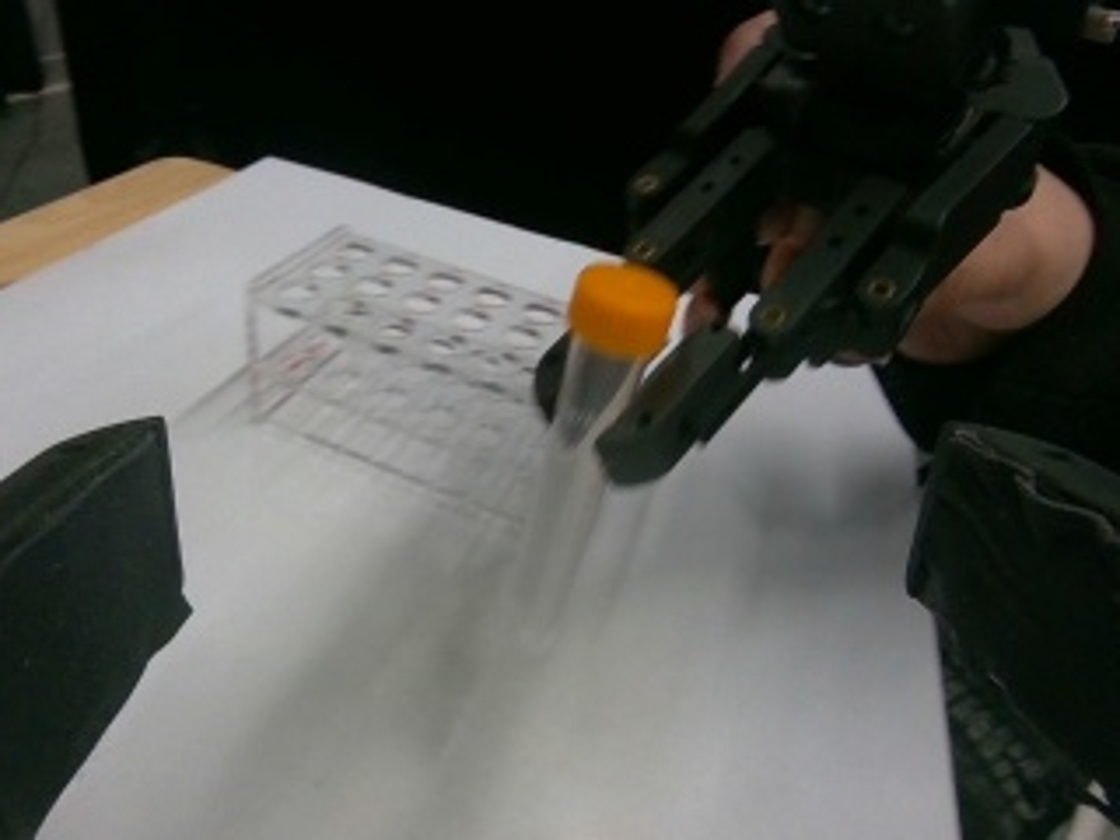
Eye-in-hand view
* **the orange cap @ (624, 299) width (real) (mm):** 20
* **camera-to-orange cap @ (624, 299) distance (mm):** 149
